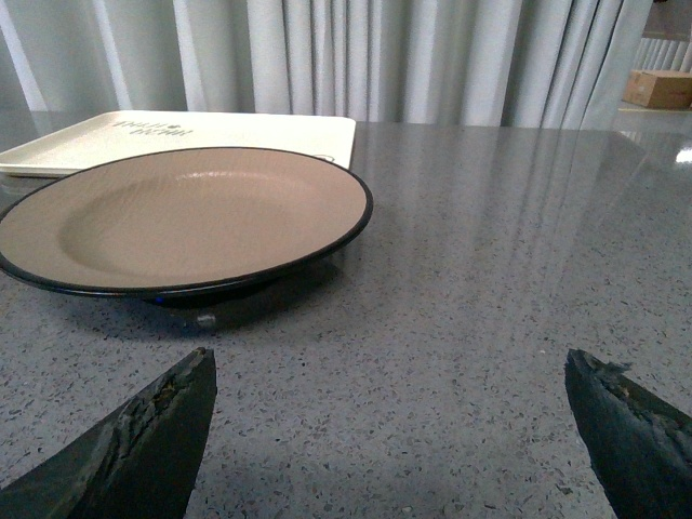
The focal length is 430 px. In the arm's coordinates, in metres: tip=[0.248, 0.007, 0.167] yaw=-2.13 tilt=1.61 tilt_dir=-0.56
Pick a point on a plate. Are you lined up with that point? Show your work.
Plate: pixel (200, 221)
Where the gripper would land if lowered vertically: below the picture
Gap right in the picture ≈ -0.115 m
Gap up in the picture ≈ 0.210 m
Picture right, in the arm's axes = (cos(yaw), sin(yaw)) = (cos(-2.13), sin(-2.13)) = (-0.531, -0.848)
Picture up, in the arm's axes = (-sin(yaw), cos(yaw)) = (0.848, -0.531)
Move = gap right × picture right + gap up × picture up = -0.115 × (-0.531, -0.848) + 0.210 × (0.848, -0.531) = (0.239, -0.014) m
Target = tip + move = (0.248, 0.007) + (0.239, -0.014) = (0.487, -0.007) m
Length of the move = √(0.239² + (-0.014)²) = 0.239 m
Lined up (within 0.02 m)? 0.239 ≥ 0.02, so no
